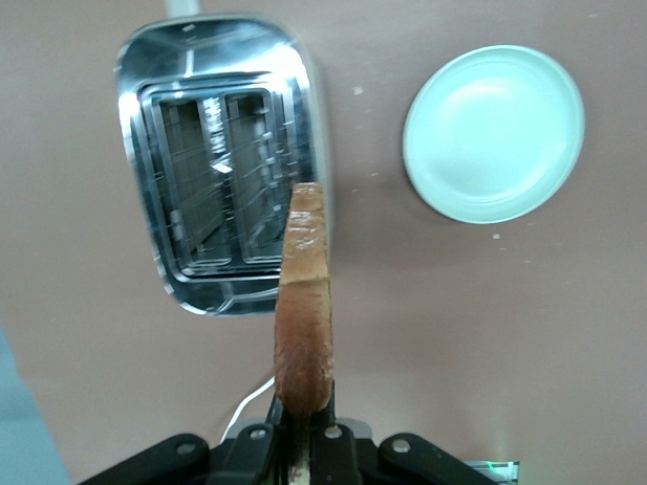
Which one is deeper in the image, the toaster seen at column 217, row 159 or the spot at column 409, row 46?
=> The spot at column 409, row 46.
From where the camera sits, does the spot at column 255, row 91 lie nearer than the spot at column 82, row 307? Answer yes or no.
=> Yes.
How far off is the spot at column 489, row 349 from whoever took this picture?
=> 576 millimetres.
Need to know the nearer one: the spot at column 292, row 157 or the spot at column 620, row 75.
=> The spot at column 292, row 157.
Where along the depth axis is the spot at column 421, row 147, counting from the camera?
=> 477 millimetres.
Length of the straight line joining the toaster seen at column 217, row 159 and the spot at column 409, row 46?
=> 270 millimetres.
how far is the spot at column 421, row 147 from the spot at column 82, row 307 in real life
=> 524 millimetres.
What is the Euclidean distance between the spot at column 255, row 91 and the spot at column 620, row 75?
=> 418 millimetres.
